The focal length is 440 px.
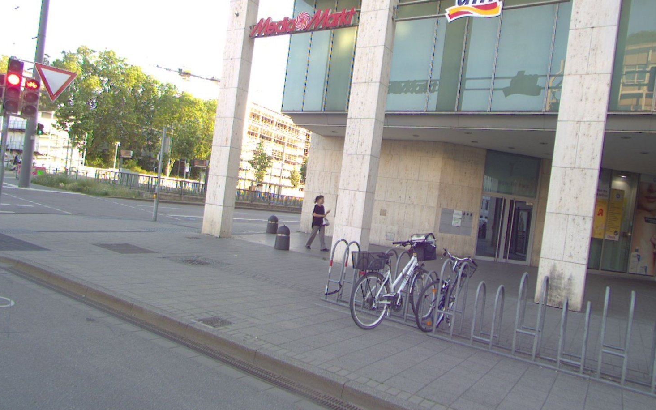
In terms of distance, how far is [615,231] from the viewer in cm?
1757

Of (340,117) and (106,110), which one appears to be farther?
(106,110)

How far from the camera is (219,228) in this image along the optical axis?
14.2 metres

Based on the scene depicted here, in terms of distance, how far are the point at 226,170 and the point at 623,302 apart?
11.5 m

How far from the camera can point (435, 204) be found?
16681mm

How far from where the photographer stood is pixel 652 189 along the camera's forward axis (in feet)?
58.3

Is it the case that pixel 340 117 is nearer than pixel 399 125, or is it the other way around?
pixel 399 125

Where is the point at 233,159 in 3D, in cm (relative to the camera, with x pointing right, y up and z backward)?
(-299, 142, -1430)

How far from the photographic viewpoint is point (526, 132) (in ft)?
42.5

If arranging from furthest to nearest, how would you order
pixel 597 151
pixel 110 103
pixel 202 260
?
1. pixel 110 103
2. pixel 202 260
3. pixel 597 151

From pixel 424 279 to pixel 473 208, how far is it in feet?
37.5

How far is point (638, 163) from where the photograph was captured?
15.3 m

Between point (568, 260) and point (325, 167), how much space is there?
11.9m

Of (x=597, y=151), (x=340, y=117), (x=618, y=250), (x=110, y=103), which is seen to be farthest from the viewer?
(x=110, y=103)

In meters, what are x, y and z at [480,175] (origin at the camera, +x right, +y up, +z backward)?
(5.88, 1.10, -16.78)

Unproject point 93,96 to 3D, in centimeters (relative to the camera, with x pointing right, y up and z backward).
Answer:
(-3769, 1680, -7289)

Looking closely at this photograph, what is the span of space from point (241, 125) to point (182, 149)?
1035 inches

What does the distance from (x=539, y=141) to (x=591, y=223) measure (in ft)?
20.2

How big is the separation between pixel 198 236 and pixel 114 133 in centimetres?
7265

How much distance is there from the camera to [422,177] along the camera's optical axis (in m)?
17.0

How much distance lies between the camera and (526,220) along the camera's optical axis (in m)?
20.5

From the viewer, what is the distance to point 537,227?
17.1 metres

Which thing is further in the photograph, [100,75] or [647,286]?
[100,75]
